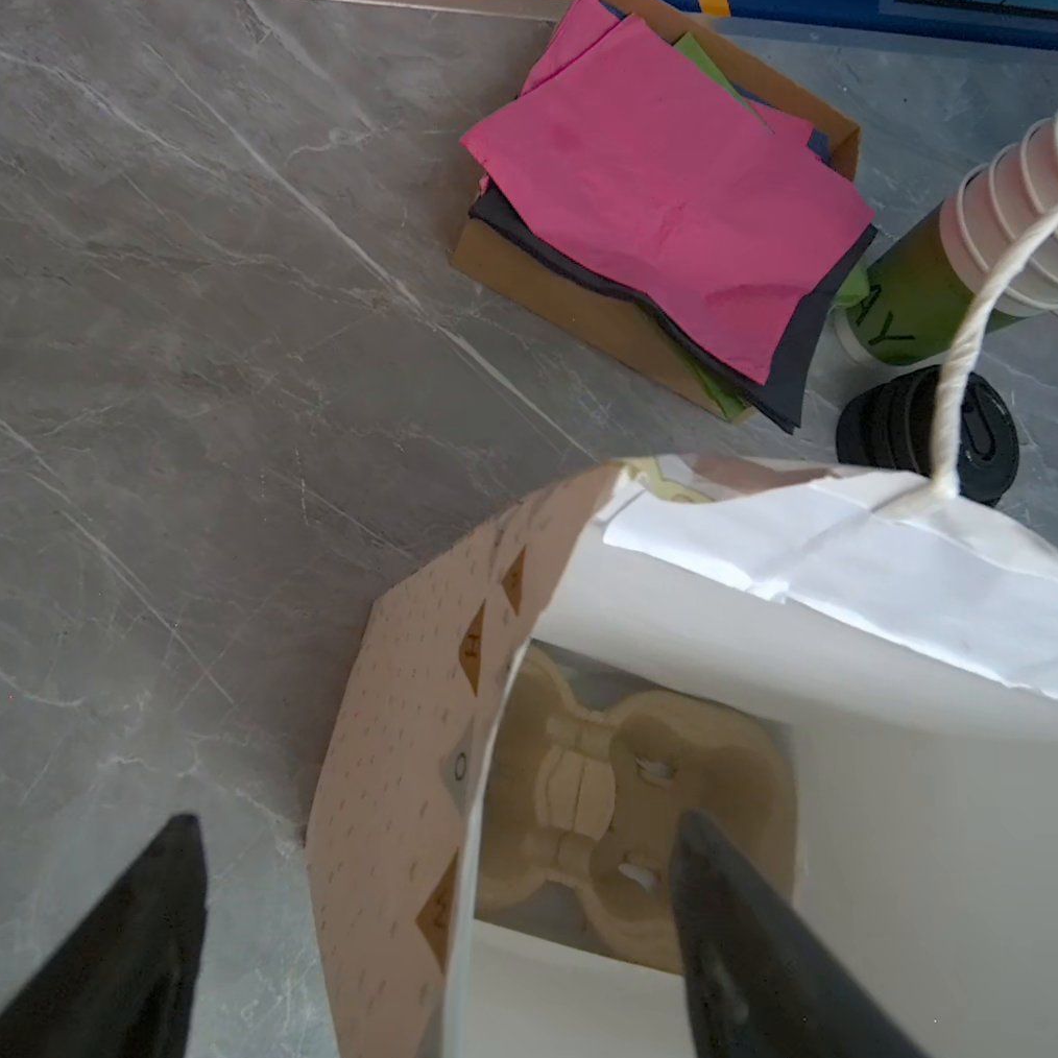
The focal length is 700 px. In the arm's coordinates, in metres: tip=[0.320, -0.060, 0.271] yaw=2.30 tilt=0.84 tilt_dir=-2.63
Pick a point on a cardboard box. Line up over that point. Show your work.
Cardboard box: at (608, 322)
Going straight down, the gripper lands at: (309, 762)
Error right in the picture ≈ 0.159 m
Error up in the picture ≈ 0.220 m
Picture right, in the arm's axes = (cos(yaw), sin(yaw)) = (cos(2.30), sin(2.30)) = (-0.666, 0.746)
Picture up, in the arm's axes = (-sin(yaw), cos(yaw)) = (-0.746, -0.666)
Move = error right * picture right + error up * picture up = 0.159 * (-0.666, 0.746) + 0.220 * (-0.746, -0.666) = (-0.270, -0.028) m
New position = tip + move = (0.320, -0.060) + (-0.270, -0.028) = (0.050, -0.088) m
Distance to move = sqrt((-0.270)^2 + (-0.028)^2) = 0.271 m
Lined up before moving (within 0.02 m)? 0.271 >= 0.02, so no
